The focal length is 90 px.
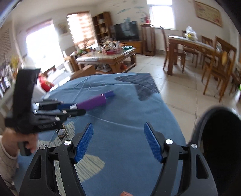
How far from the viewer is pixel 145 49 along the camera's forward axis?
2.65 metres

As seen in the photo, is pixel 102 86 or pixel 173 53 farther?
pixel 173 53

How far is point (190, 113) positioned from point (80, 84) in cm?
123.1

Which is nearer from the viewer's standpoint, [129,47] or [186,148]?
[186,148]

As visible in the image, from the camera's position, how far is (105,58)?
1605 mm

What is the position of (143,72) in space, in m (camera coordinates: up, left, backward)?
(0.611, -0.541, -1.826)

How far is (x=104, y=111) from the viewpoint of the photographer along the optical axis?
210mm

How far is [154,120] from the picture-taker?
0.17m

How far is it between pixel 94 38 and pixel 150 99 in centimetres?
459.0

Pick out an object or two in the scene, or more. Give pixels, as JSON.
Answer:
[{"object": "round black plastic bin", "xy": [218, 135]}]

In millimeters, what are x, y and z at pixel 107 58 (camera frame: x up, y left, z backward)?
(778, 193, -1584)

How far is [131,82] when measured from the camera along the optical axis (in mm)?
269

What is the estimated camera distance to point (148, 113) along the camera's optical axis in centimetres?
18.0

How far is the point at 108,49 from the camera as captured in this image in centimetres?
194.2

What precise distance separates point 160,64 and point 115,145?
7.796ft

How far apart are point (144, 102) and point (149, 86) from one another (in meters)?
0.06

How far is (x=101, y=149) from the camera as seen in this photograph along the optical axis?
0.15 m

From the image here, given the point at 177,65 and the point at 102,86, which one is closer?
the point at 102,86
